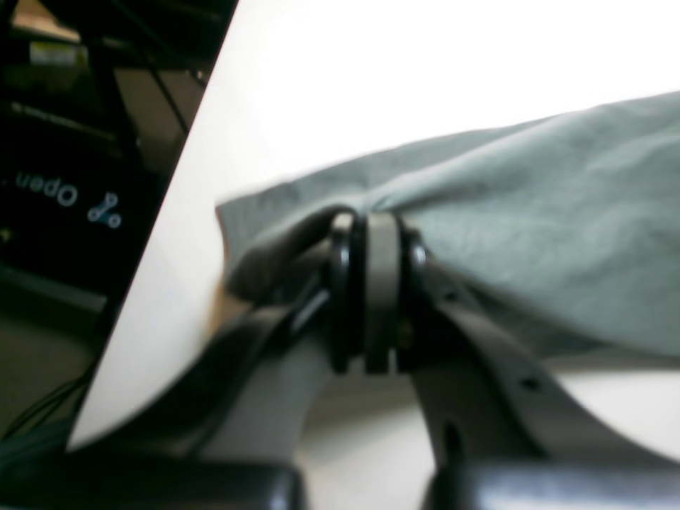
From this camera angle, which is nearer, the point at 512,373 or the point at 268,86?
the point at 512,373

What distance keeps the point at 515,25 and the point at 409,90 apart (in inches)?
4.65

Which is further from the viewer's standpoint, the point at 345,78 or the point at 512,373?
the point at 345,78

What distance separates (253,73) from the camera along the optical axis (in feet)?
1.172

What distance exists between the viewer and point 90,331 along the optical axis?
1.089 m

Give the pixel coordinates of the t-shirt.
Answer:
(581, 234)

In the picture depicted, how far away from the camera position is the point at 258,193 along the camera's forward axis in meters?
0.334

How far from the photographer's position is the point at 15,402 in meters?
1.082

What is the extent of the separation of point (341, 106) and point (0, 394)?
129.0cm

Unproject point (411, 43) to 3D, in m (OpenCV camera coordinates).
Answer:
(0.066, -0.193, 0.348)

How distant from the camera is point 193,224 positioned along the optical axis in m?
0.339

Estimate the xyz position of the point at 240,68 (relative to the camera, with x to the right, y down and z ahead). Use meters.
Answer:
(-0.090, -0.170, 0.359)

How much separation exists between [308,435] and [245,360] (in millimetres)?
269

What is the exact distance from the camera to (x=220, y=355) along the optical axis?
69 mm

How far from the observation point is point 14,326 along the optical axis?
44.16 inches

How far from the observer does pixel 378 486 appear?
294 mm

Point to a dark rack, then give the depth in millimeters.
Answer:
(49, 190), 823 millimeters

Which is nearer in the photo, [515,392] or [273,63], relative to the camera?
[515,392]

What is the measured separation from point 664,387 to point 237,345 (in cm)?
34.8
